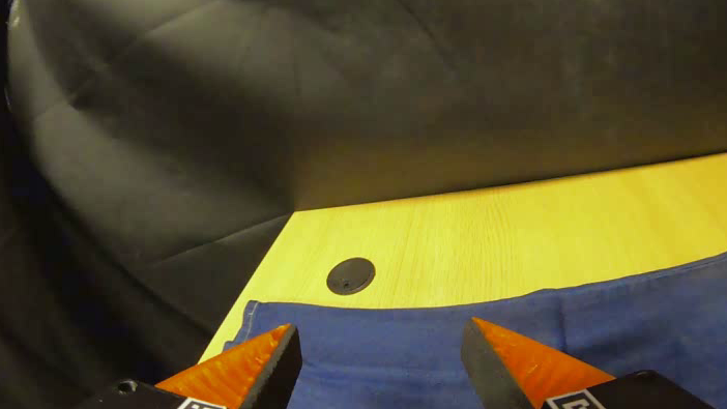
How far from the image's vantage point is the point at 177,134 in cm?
37.7

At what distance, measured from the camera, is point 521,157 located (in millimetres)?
329

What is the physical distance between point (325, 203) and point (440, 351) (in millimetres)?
271

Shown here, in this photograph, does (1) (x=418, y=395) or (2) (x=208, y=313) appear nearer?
(1) (x=418, y=395)

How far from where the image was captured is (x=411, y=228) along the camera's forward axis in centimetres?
36.1

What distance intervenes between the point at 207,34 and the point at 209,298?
0.490 meters

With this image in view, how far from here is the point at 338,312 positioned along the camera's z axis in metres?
0.283

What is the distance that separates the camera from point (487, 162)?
0.341 m

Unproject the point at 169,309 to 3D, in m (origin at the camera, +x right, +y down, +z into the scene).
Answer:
(-0.387, 0.238, 0.548)

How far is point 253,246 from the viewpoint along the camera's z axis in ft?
1.566

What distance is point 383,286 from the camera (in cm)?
30.5

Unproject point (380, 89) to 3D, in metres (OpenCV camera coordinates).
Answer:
(0.016, -0.128, 0.307)

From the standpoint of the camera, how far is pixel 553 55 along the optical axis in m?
0.242

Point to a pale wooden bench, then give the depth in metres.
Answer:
(543, 229), 0.293 metres

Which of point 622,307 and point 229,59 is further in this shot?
point 229,59

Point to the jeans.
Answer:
[543, 322]

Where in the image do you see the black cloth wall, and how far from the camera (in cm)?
[439, 75], 28.5 cm

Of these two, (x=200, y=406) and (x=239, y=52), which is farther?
(x=239, y=52)

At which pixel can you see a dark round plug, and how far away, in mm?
[350, 274], 330 mm

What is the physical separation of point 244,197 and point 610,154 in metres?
0.468

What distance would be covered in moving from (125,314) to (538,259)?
0.670 metres
